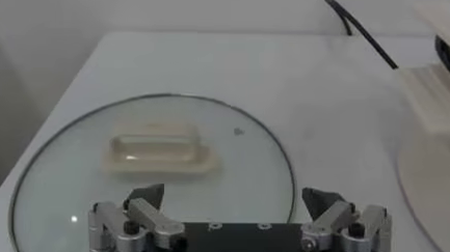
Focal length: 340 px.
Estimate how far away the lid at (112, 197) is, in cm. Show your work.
Real span: about 27.4 cm
Edge pixels: (12, 239), (270, 132)
Apparent span = sqrt((270 - 12)^2 + (239 - 132)^2) = 279 px
Depth = focal length * real span / apparent span = 340 * 27.4 / 279 = 33.4 cm
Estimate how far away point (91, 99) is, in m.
0.455
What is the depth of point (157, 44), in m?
0.581
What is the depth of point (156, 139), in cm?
31.5
